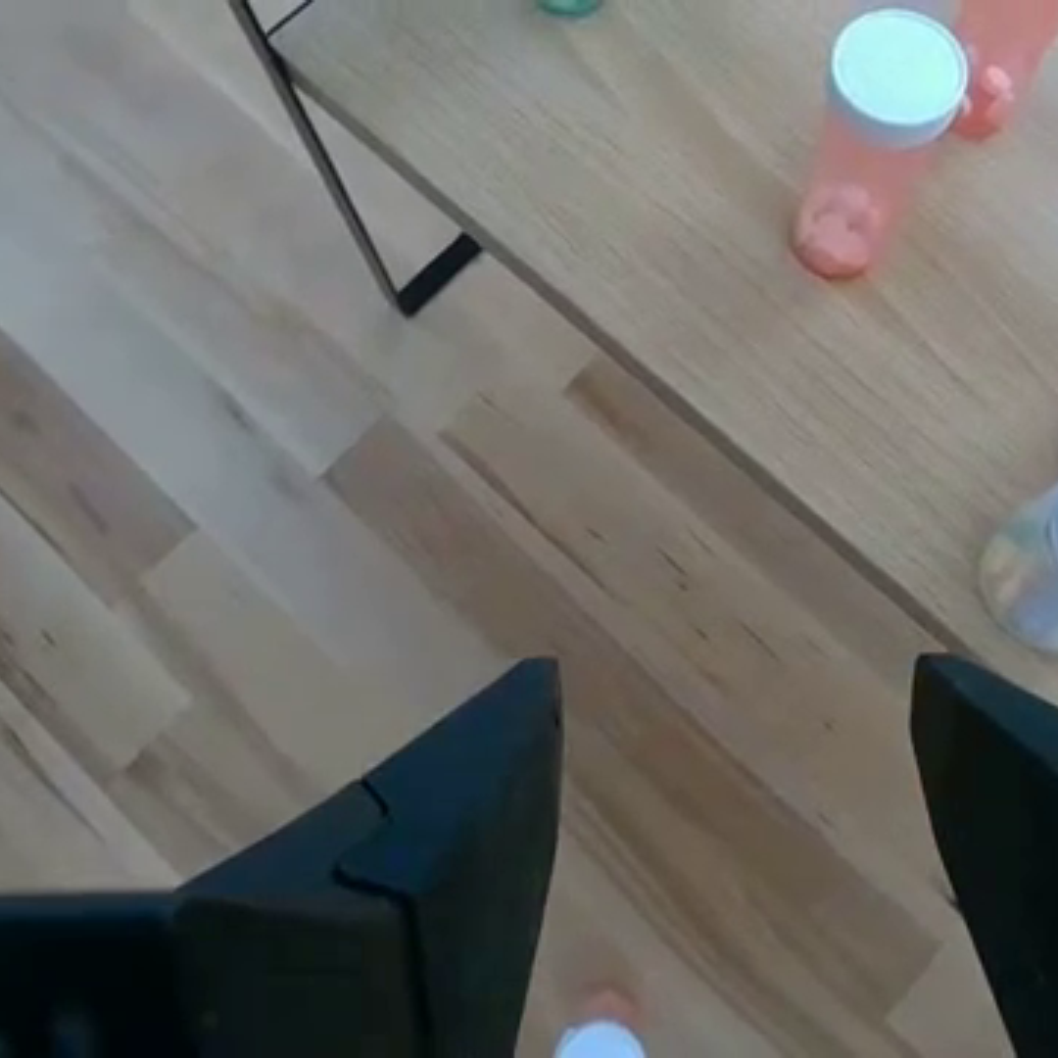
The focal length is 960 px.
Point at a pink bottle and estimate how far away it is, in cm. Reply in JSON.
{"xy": [900, 72], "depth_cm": 17.7}
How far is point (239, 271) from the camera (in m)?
0.391
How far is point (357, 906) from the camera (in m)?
0.055
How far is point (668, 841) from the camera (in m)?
0.343
